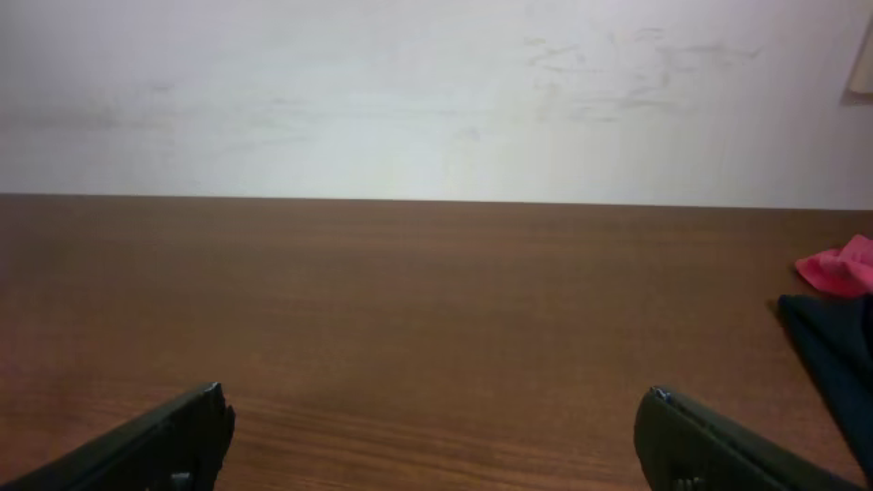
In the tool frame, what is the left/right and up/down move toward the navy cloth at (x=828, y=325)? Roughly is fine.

Right 12 inches, then down 5 inches.

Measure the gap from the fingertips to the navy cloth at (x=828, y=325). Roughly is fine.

Approximately 16 inches.

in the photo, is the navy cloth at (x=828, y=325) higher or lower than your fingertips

Higher.

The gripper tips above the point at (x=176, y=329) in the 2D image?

No.

